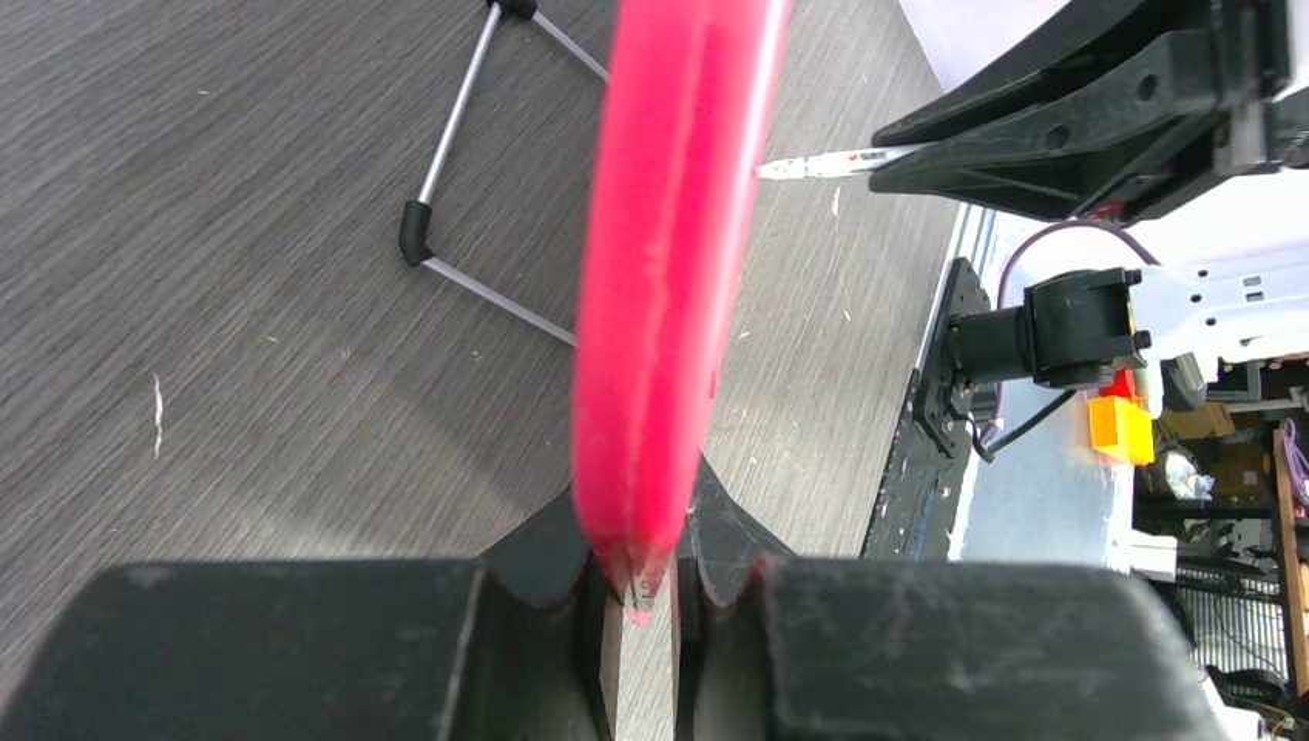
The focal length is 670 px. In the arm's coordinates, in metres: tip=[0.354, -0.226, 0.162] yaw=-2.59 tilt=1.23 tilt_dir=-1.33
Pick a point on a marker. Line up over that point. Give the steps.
Marker: pixel (860, 161)
Spot straight below the gripper: (401, 488)
Error right in the picture ≈ 0.132 m
Error up in the picture ≈ 0.135 m
Picture right, in the arm's axes = (cos(yaw), sin(yaw)) = (cos(-2.59), sin(-2.59)) = (-0.852, -0.524)
Picture up, in the arm's axes = (-sin(yaw), cos(yaw)) = (0.524, -0.852)
Move = error right · picture right + error up · picture up = 0.132 · (-0.852, -0.524) + 0.135 · (0.524, -0.852) = (-0.042, -0.184) m
New position = tip + move = (0.354, -0.226) + (-0.042, -0.184) = (0.312, -0.410) m
Length of the move = √((-0.042)² + (-0.184)²) = 0.189 m
Lined up before the move (within 0.02 m)? 0.189 ≥ 0.02, so no
